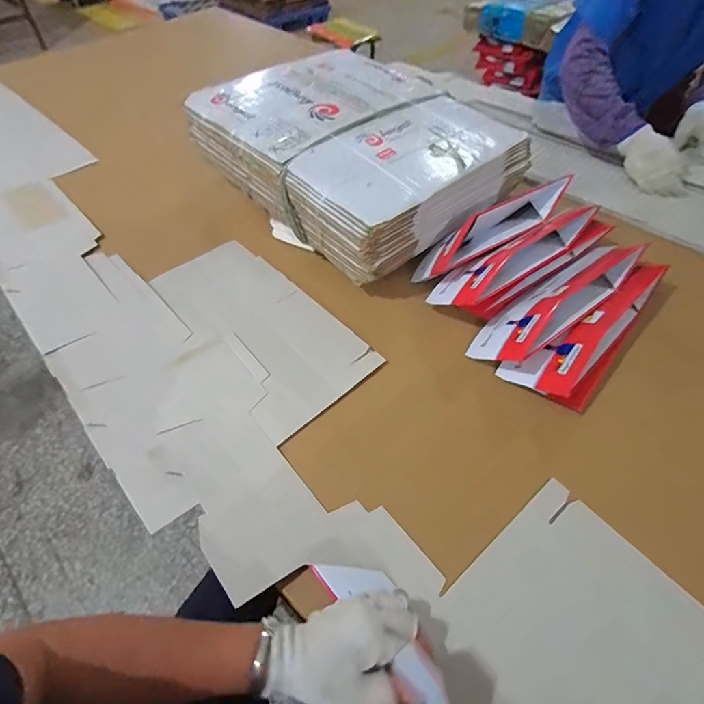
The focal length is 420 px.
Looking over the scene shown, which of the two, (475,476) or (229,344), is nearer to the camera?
(475,476)

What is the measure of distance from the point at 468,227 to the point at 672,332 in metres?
0.398

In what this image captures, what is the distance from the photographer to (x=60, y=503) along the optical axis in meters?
1.234

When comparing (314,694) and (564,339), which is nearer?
(314,694)

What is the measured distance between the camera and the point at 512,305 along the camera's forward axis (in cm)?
67.6

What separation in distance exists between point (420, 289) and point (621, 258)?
0.317 meters

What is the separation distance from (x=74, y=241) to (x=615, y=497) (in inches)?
41.25

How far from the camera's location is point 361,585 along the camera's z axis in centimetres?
44.2

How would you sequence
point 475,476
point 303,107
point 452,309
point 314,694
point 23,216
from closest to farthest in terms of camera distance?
point 314,694
point 475,476
point 452,309
point 303,107
point 23,216

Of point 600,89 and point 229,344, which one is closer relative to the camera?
point 229,344

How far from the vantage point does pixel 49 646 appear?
304mm

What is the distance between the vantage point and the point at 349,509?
501 millimetres

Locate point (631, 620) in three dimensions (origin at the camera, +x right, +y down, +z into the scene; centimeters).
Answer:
(29.0, 27.9, 44.0)

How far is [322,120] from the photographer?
766 mm

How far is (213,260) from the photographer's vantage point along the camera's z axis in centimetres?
77.6

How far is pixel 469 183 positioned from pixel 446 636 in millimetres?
653

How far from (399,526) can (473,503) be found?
0.096m

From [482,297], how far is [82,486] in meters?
1.276

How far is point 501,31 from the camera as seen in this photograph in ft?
6.867

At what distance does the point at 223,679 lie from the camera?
34.4 cm

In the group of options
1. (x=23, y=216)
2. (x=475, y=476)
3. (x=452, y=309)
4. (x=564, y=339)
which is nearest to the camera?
(x=475, y=476)

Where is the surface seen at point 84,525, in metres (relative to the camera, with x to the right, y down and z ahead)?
(-0.754, 0.488, 1.193)

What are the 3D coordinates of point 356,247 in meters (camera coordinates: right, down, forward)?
(0.007, -0.153, 0.624)
